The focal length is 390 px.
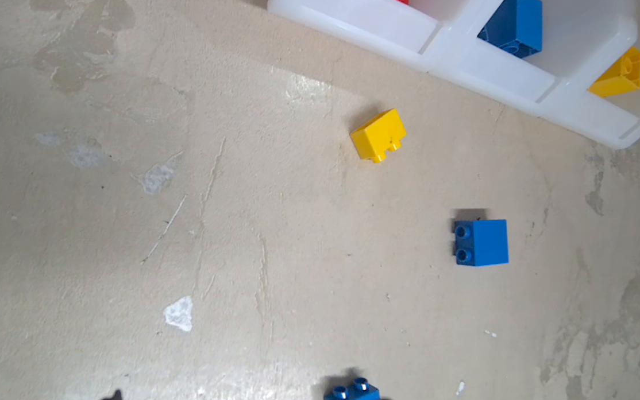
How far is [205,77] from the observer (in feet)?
0.70

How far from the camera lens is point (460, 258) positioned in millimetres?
317

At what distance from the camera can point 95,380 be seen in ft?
0.57

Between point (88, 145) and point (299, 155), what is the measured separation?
12.3cm

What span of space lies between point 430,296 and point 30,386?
0.846 ft

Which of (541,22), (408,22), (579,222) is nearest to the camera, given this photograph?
(408,22)

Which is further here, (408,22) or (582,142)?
(582,142)

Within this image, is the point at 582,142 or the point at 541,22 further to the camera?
the point at 582,142

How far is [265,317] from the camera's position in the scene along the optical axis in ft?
0.75

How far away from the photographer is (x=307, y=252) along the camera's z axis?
247 millimetres

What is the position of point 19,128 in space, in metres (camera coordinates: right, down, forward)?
(-0.142, -0.032, 0.160)

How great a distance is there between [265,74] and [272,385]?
0.17 metres

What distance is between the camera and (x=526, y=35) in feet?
1.07

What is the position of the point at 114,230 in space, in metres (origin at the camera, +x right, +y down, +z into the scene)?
(-0.106, 0.015, 0.182)

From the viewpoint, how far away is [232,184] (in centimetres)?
22.0

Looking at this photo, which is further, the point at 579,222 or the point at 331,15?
the point at 579,222

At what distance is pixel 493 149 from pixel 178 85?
0.27m

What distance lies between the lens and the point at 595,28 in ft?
1.02

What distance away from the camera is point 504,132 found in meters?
0.36

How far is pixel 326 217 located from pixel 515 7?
211 mm

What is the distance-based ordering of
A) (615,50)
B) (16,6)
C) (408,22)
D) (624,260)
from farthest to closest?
(624,260) → (615,50) → (408,22) → (16,6)

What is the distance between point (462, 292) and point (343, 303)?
0.11 meters

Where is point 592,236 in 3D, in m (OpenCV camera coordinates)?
(0.256, 0.033, 0.432)
